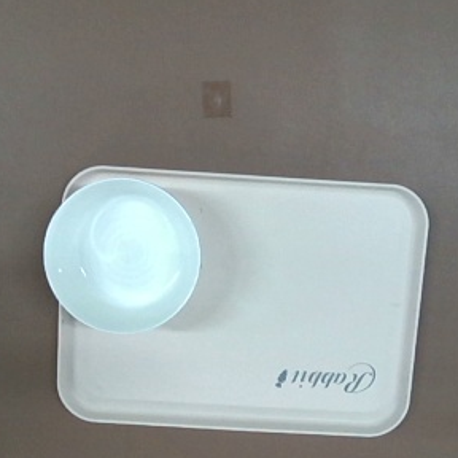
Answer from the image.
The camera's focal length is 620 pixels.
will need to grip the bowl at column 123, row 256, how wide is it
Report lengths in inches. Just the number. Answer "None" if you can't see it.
4.7
